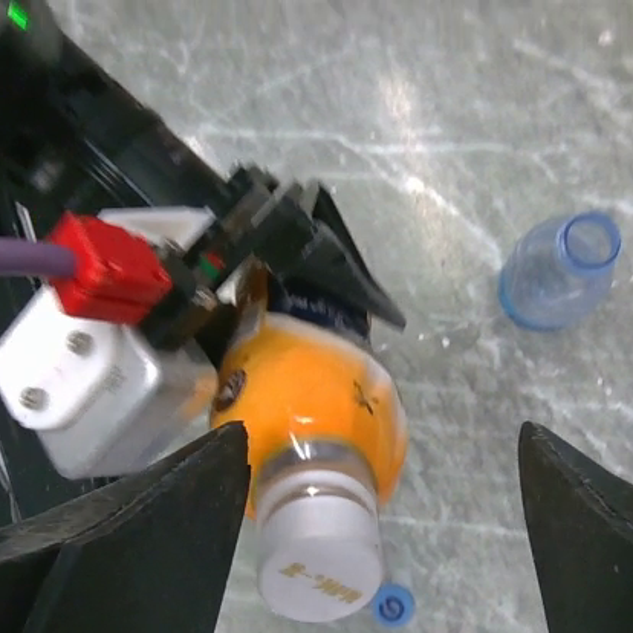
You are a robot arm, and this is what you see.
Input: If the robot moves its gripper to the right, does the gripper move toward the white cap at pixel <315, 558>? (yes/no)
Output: no
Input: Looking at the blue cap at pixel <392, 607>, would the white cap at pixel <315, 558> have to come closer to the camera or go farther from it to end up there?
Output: farther
